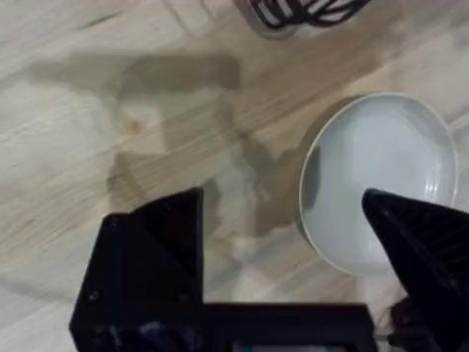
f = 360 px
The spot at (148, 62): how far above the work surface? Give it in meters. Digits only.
0.000
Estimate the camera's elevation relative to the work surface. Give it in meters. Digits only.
0.303
